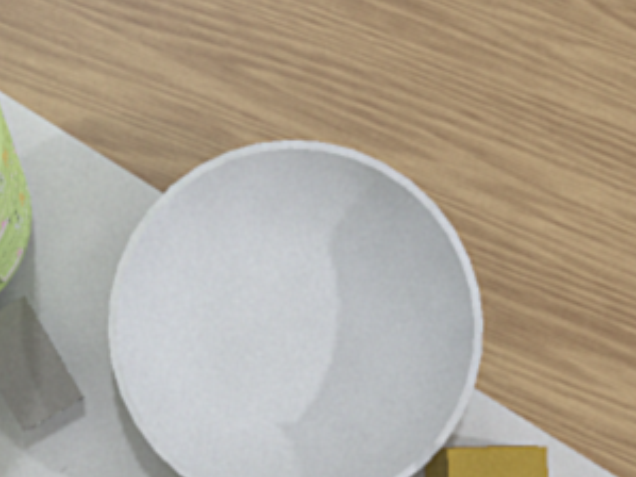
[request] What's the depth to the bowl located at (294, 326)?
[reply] 49.0 centimeters
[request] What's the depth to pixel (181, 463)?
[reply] 45.1 centimeters
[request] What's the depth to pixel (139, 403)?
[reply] 45.4 centimeters
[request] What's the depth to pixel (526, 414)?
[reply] 50.7 centimeters
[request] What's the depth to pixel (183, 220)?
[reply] 47.5 centimeters
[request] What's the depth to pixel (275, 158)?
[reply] 47.6 centimeters
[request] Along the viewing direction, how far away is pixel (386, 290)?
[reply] 49.6 centimeters
